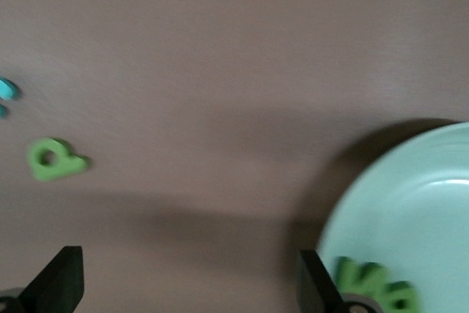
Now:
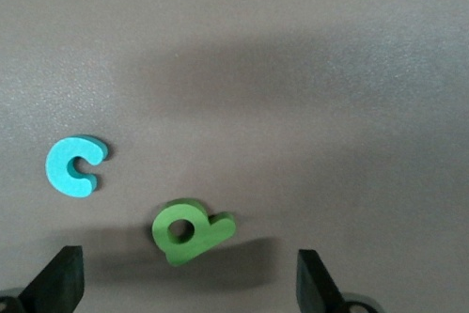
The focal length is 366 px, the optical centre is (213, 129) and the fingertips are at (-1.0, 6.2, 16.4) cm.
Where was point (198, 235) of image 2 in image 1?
[59, 164]
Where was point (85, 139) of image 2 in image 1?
[1, 80]
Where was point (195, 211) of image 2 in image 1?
[61, 147]
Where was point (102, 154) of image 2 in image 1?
[11, 94]
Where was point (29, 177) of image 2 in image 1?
out of view
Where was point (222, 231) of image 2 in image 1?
[76, 166]
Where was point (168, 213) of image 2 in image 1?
[41, 144]
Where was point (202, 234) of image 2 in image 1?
[62, 164]
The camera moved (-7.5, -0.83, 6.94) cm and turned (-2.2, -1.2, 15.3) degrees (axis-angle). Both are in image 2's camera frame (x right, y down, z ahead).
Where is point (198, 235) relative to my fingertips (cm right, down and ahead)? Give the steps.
Match in image 1: (59, 164)
Lens distortion: small
Without the rotation = (59, 164) rotated by (2.2, 1.2, -15.3) degrees = (81, 188)
Disparity in x = 81 - 198 = -117 px
Pixels from centre = 81 - 213 = -132 px
Depth = (focal length · move right - pixels from centre · move ahead) / disparity = (366 · (-7.5) - (-132) · 6.94) / (-117) = (-2745 - (-916.08)) / (-117) = -1828.92 / (-117) = 15.6 cm
Right of the camera = (x - centre x) · depth / focal length = (198 - 213) · 15.6 / 366 = -0.6 cm
Down from the camera = (y - centre y) · depth / focal length = (235 - 129) · 15.6 / 366 = 4.5 cm
From the fingertips = (right, down, depth) - fingertips = (-0.6, 4.5, 15.6) - (-1.0, 6.2, 16.4) = (0.4, -1.7, -0.8) cm
Would the fingertips close on that exact spot? maybe
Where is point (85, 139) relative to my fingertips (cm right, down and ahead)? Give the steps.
Match in image 1: (1, 80)
Lens distortion: small
Without the rotation = (1, 80) rotated by (2.2, 1.2, -15.3) degrees = (3, 123)
Disparity in x = 3 - 85 = -82 px
Pixels from centre = 3 - 213 = -210 px
Depth = (focal length · move right - pixels from centre · move ahead) / disparity = (366 · (-7.5) - (-210) · 6.94) / (-82) = (-2745 - (-1457.4)) / (-82) = -1287.6 / (-82) = 15.7 cm
Right of the camera = (x - centre x) · depth / focal length = (85 - 213) · 15.7 / 366 = -5.5 cm
Down from the camera = (y - centre y) · depth / focal length = (139 - 129) · 15.7 / 366 = 0.4 cm
From the fingertips = (right, down, depth) - fingertips = (-5.5, 0.4, 15.7) - (-1.0, 6.2, 16.4) = (-4.5, -5.8, -0.7) cm
Would the fingertips close on that exact spot? no
